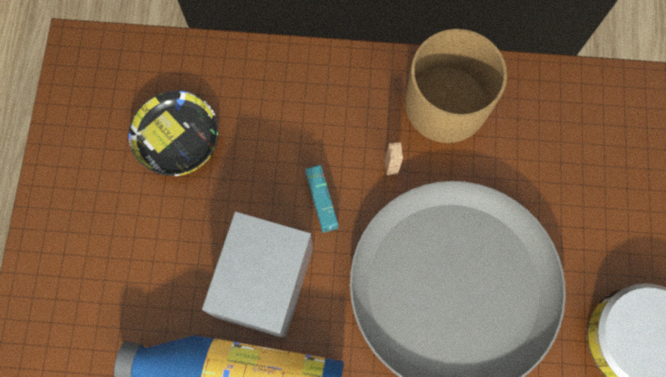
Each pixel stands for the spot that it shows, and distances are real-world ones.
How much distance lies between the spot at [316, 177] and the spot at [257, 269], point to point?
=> Approximately 10.8 cm.
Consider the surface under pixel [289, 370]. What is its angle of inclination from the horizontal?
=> Approximately 30°.
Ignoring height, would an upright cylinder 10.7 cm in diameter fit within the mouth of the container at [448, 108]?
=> No.
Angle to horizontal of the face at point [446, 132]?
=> Approximately 88°.
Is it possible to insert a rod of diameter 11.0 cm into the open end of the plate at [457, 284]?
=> Yes.
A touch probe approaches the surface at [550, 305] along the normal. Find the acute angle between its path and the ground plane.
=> Approximately 49°.
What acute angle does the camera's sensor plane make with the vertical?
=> Approximately 75°.
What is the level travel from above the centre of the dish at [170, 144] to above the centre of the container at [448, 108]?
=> Approximately 24.7 cm.
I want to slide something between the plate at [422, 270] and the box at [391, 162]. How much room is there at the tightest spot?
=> Approximately 2.2 cm.
